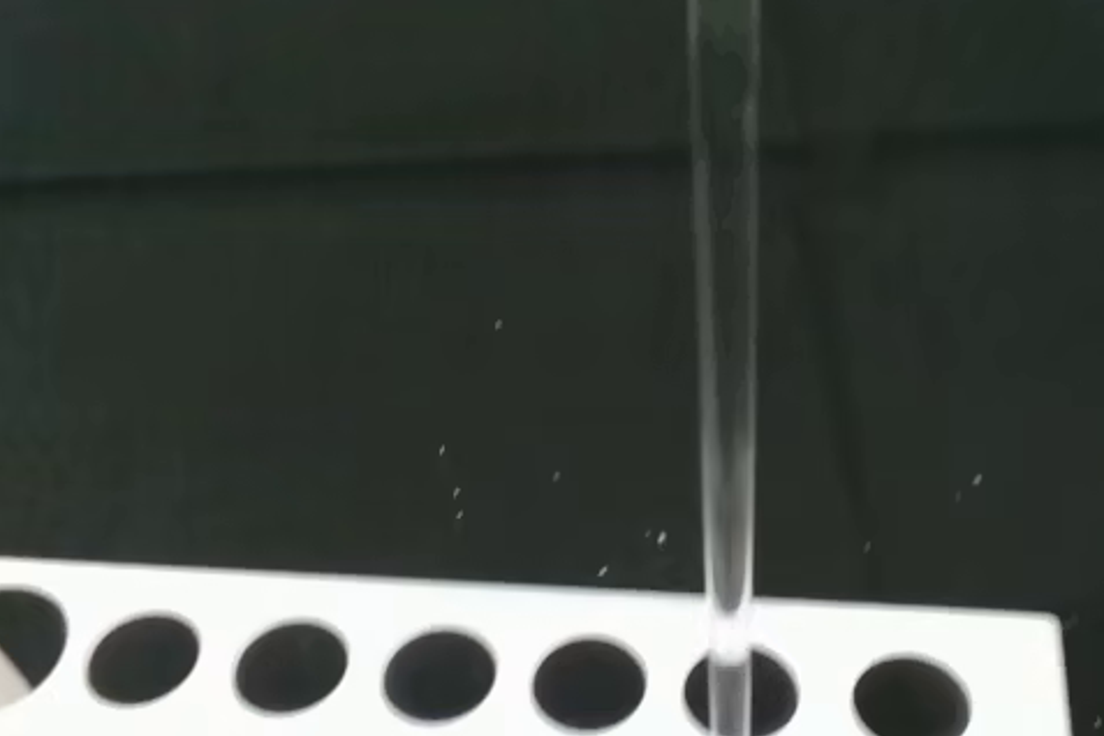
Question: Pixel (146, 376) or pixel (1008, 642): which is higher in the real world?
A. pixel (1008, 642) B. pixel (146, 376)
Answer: A.

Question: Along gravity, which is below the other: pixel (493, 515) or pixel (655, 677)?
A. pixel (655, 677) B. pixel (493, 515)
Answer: B.

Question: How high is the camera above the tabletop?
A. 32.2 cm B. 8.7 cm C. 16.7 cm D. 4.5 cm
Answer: A.

